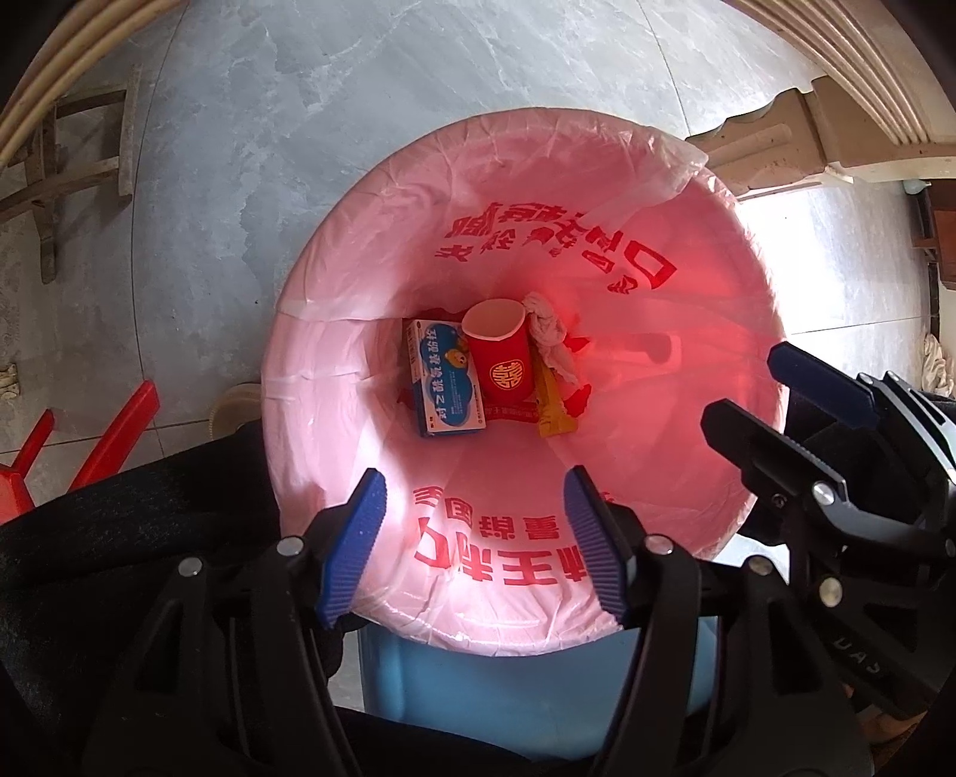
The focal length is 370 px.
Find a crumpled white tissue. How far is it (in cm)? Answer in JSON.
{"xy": [550, 335], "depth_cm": 34.8}
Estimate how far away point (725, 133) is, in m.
0.202
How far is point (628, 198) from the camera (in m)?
0.150
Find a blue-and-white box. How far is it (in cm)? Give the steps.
Location: (446, 380)
Edge pixels: (434, 320), (454, 434)
Span in the image = sqrt((454 - 434)^2 + (434 - 320)^2) = 116 px
Physical span: about 11.0 cm
Distance from the camera = focal length * physical span / span in the image = 370 * 11.0 / 116 = 35.1 cm
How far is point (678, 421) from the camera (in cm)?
22.9
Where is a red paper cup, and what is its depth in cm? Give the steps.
Location: (499, 353)
Edge pixels: (491, 299), (503, 404)
Span in the image = sqrt((503 - 491)^2 + (404 - 299)^2) = 106 px
Physical span: about 10.1 cm
Distance from the camera = focal length * physical span / span in the image = 370 * 10.1 / 106 = 35.3 cm
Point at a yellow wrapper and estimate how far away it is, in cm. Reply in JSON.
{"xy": [553, 407], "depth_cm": 34.3}
